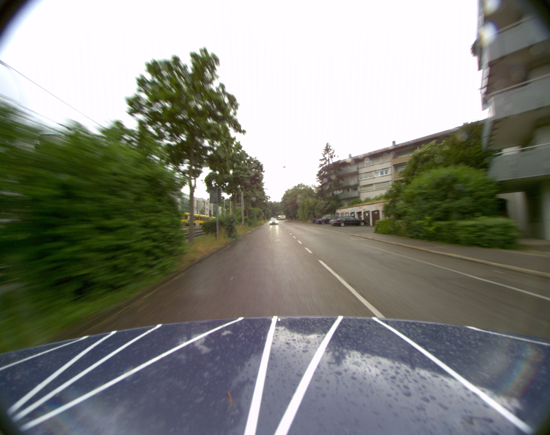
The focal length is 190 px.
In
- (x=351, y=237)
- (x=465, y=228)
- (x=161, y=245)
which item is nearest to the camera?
(x=161, y=245)

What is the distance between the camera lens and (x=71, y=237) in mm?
3087

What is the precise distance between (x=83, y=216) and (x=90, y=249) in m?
0.86

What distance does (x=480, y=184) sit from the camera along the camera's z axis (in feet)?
30.6

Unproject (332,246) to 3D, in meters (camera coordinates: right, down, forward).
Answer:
(3.18, 1.49, 10.86)

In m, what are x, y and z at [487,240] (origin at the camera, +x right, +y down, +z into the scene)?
(8.45, 0.83, 7.72)

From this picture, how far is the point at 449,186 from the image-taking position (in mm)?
9697

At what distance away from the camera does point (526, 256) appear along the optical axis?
267 inches

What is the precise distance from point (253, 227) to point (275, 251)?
1846 cm

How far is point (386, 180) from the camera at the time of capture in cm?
4050

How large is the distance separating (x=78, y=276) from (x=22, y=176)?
1611 millimetres

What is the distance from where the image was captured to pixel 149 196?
4.60 m

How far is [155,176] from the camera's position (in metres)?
4.23

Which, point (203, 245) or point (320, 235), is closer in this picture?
point (203, 245)

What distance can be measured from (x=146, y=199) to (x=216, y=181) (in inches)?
639

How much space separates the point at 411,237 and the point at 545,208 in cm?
516

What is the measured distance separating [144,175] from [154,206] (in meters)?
0.93

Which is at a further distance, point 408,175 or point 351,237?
point 408,175

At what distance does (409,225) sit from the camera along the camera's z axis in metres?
11.7

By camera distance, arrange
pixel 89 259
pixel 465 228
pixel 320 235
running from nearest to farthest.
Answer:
pixel 89 259 < pixel 465 228 < pixel 320 235

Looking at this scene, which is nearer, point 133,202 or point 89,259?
point 89,259

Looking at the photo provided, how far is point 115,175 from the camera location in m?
3.79

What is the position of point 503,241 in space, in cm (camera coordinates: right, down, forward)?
(888, 85, 754)
